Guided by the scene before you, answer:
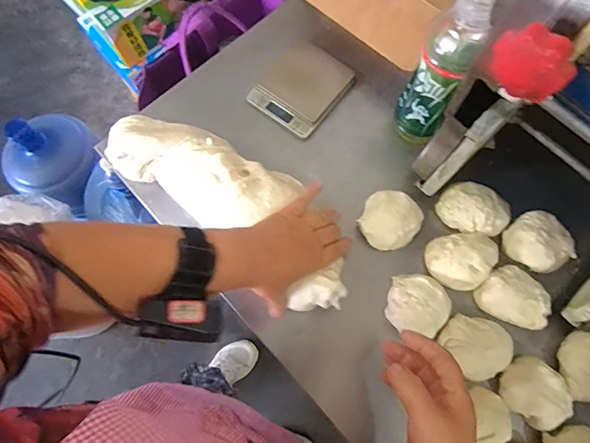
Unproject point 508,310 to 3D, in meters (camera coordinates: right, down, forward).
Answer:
(0.246, 0.103, 0.480)

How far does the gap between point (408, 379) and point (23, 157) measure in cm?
106.1

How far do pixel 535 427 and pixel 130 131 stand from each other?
572 mm

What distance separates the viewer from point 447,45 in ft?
1.403

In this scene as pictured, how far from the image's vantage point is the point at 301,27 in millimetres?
617

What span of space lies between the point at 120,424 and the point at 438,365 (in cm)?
25.9

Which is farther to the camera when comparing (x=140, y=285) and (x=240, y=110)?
(x=240, y=110)

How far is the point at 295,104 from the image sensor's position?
0.582 meters

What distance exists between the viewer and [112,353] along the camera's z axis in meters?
1.256

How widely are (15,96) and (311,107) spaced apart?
142.0cm

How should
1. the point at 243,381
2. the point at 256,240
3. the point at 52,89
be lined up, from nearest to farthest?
the point at 256,240 < the point at 243,381 < the point at 52,89

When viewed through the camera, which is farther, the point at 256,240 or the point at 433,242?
the point at 433,242

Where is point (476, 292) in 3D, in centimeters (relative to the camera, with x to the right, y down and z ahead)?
(21.8, 8.4, 49.9)

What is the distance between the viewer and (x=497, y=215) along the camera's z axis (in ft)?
1.669

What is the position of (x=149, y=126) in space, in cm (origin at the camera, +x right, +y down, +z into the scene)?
(-18.1, -11.9, 51.8)

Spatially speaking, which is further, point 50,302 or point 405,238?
point 405,238

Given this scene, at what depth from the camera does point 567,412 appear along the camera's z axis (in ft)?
1.465

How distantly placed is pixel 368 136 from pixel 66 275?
41.5 centimetres

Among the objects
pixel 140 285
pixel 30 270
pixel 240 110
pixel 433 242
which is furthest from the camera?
pixel 240 110

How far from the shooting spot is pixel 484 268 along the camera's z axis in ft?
1.607

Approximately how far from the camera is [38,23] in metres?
1.601

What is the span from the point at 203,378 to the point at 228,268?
2.410 feet

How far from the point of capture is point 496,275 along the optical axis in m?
0.484
